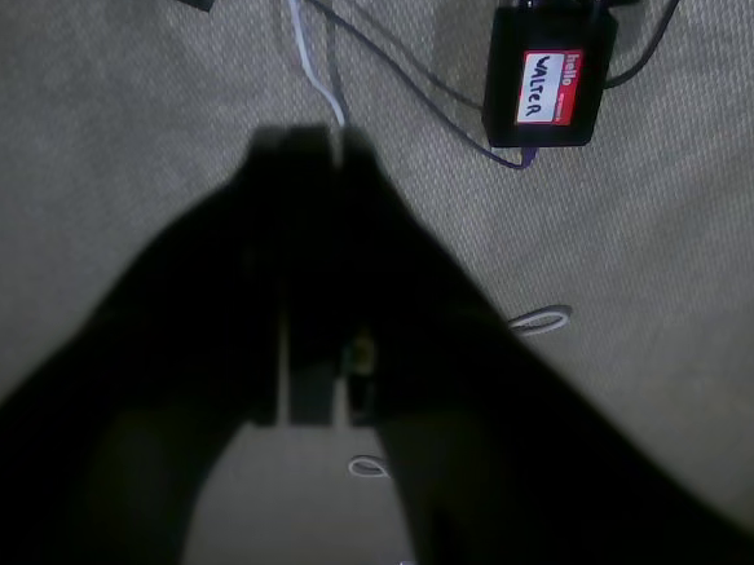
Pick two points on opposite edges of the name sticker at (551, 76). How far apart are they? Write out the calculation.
Real span ~ 7.2 cm
Endpoints: (544, 126), (555, 49)
Span in the image = sqrt((555 - 544)**2 + (126 - 49)**2) = 78 px
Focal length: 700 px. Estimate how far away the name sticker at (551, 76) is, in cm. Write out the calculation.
Distance from the camera = focal length * real span / span in the image = 700 * 7.2 / 78 = 64.6 cm
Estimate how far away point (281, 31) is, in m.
0.701
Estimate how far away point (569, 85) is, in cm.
64.3
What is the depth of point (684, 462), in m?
1.111
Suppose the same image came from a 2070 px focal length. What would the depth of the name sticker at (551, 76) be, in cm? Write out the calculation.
Distance from the camera = focal length * real span / span in the image = 2070 * 7.2 / 78 = 191.1 cm
